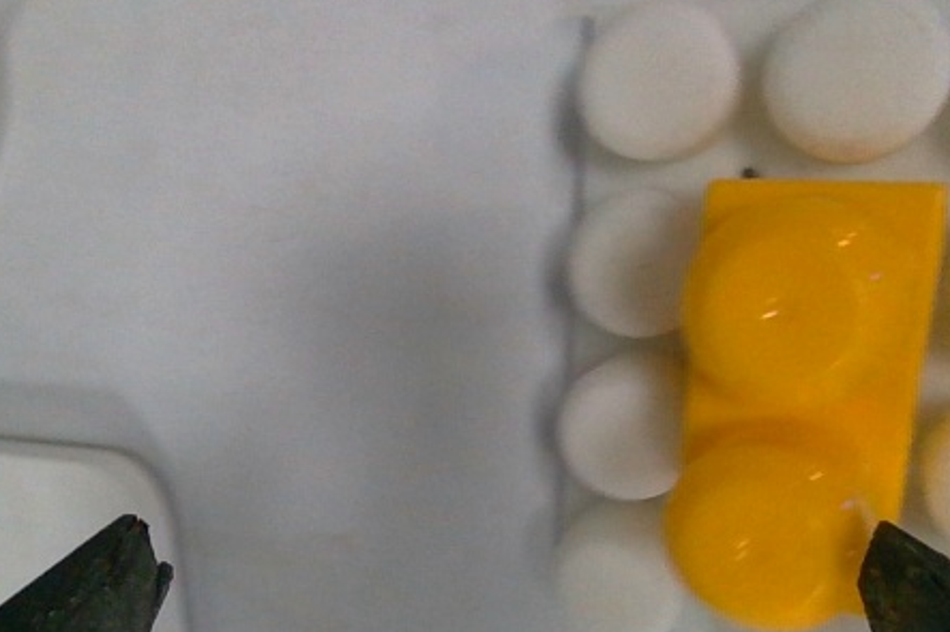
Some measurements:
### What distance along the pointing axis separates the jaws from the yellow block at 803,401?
0.021 m

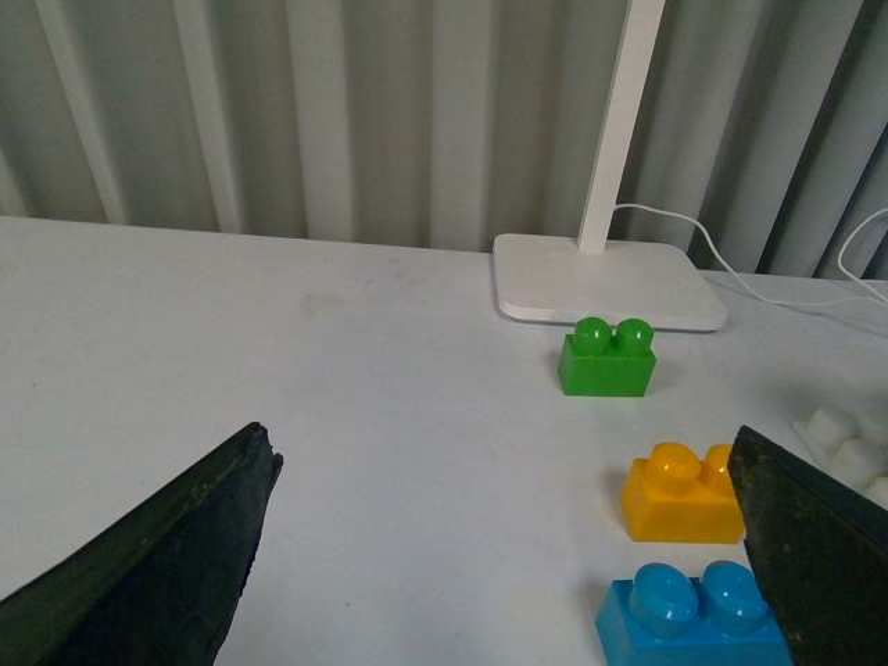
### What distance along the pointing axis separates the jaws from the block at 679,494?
0.138 m

